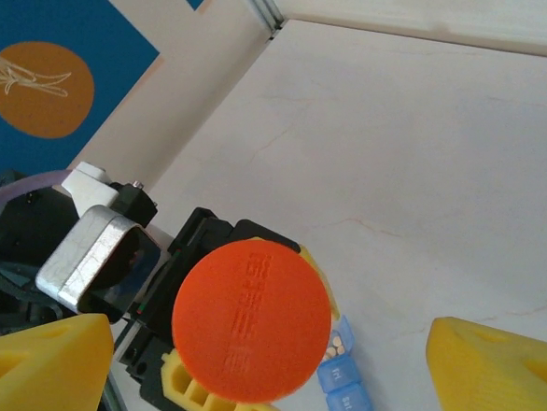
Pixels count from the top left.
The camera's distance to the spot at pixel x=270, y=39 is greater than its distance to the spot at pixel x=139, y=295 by 24.3 inches.
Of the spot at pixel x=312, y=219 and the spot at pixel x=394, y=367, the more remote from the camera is the spot at pixel x=312, y=219.
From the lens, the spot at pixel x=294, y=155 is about 22.9 inches away.
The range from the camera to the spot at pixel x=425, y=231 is 16.8 inches.
